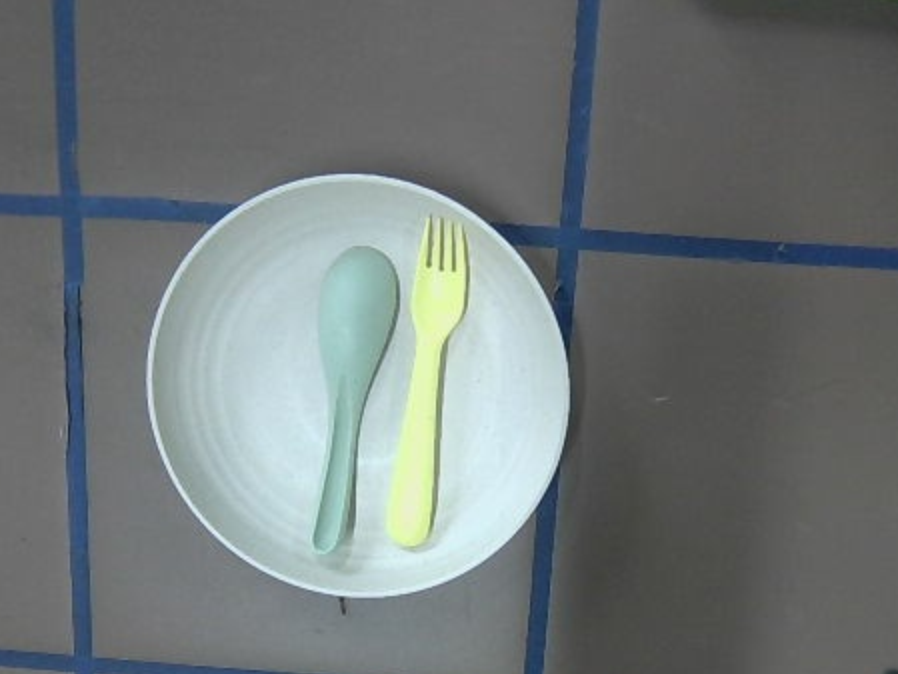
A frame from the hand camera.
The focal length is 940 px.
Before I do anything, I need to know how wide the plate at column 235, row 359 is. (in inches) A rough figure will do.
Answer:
8 inches
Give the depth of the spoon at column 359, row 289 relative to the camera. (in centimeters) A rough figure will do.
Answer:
44 centimeters
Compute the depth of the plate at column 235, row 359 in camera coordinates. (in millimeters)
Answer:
449 millimeters
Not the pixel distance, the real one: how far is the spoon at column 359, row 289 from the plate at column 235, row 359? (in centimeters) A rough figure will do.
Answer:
7 centimeters
